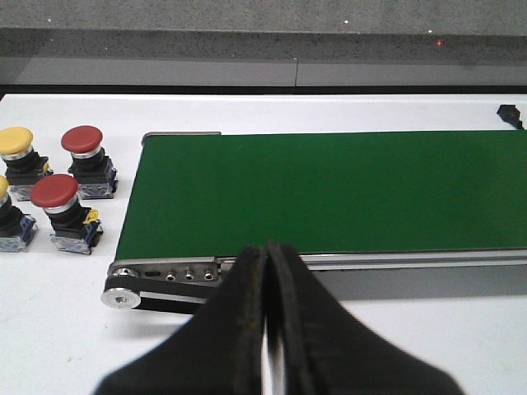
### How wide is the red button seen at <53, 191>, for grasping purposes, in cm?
roughly 3.6cm

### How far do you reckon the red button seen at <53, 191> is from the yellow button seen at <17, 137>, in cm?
roughly 9.2cm

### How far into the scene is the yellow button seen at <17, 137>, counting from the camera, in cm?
roughly 39.1cm

